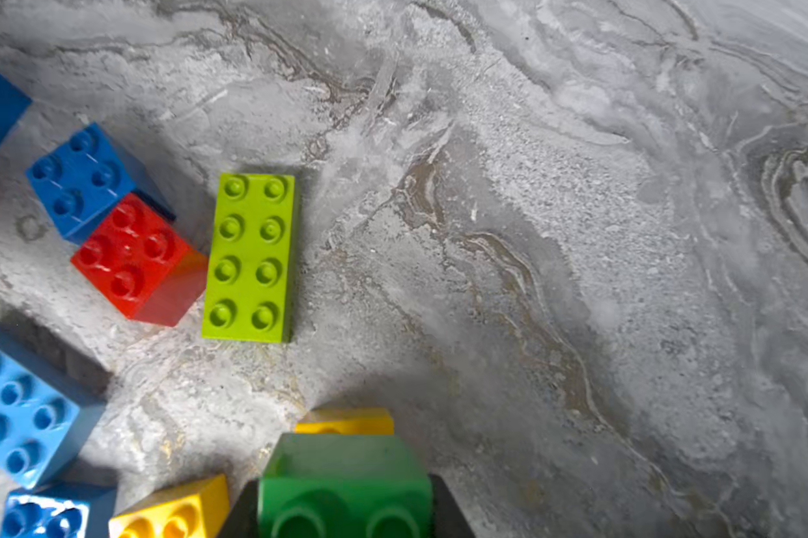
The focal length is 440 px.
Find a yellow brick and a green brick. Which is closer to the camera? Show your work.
Yellow brick: pixel (162, 535), depth ≈ 14.4 cm
Green brick: pixel (253, 229), depth ≈ 17.6 cm
Depths: 14.4 < 17.6
Closer to the camera: yellow brick
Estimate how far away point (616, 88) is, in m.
0.203
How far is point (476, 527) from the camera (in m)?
0.169
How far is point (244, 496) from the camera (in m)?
0.087
